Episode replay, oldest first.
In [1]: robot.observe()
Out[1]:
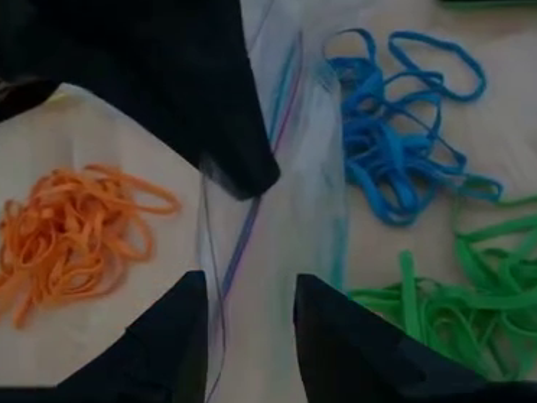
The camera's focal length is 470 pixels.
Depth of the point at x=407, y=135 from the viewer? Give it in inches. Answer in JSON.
{"value_in": 11.8}

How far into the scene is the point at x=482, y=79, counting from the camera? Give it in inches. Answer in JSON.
{"value_in": 12.9}

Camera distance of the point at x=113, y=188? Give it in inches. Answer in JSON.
{"value_in": 13.4}

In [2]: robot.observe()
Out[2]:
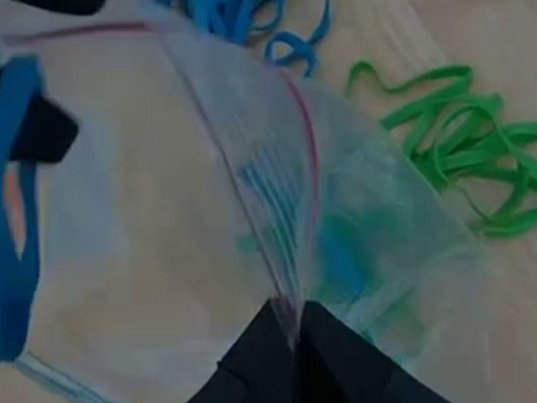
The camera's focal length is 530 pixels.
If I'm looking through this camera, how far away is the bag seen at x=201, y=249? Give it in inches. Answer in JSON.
{"value_in": 11.3}

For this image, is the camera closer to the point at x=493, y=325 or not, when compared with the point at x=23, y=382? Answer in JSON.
{"value": true}

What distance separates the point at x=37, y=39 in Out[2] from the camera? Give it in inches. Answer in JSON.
{"value_in": 13.2}

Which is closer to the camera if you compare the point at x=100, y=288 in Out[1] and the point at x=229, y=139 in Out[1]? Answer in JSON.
{"value": "point at x=229, y=139 in Out[1]"}

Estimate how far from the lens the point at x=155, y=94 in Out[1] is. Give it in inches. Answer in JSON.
{"value_in": 4.8}

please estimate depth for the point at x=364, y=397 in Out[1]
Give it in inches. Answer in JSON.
{"value_in": 2.6}

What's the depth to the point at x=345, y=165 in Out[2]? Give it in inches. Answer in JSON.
{"value_in": 10.3}

